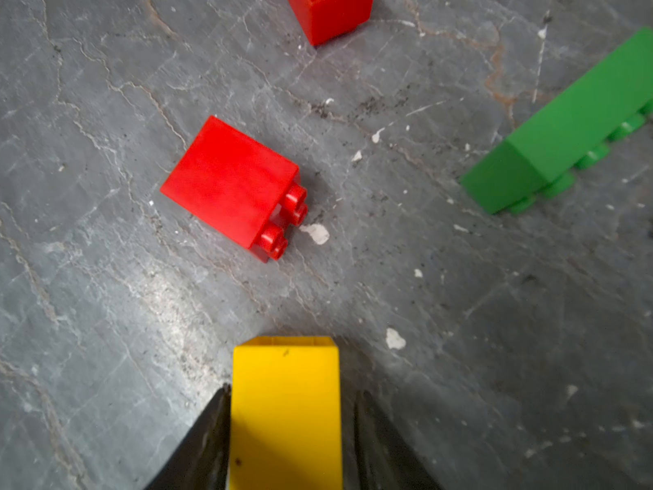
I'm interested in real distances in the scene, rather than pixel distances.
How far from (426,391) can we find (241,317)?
0.078 meters

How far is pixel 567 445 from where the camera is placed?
0.109 meters

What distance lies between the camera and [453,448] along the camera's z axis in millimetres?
106

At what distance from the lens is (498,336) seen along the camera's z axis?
11.5 cm

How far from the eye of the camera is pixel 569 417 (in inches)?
4.35

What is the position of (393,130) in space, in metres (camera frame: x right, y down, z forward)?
(0.030, -0.049, 0.131)

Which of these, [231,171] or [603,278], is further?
[603,278]

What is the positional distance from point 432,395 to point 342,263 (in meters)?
0.058

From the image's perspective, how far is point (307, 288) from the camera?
0.115 meters

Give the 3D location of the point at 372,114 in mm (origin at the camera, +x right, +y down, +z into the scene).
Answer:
(21, -57, 132)

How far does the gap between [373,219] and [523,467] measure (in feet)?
0.326

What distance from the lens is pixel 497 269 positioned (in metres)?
0.120

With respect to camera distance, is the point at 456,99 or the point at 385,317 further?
the point at 456,99

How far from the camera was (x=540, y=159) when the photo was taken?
0.096 metres

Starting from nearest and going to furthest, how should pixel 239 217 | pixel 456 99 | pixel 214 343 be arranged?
pixel 239 217 < pixel 214 343 < pixel 456 99

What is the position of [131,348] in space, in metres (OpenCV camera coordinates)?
(-0.083, 0.041, 0.107)

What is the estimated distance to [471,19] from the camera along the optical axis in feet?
0.472

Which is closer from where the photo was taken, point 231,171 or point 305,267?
point 231,171

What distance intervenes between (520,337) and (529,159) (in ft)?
0.206

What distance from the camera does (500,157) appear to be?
10.3cm

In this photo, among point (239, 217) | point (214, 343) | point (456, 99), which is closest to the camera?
point (239, 217)

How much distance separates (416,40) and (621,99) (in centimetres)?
8.2

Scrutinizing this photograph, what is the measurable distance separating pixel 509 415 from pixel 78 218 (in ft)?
0.649
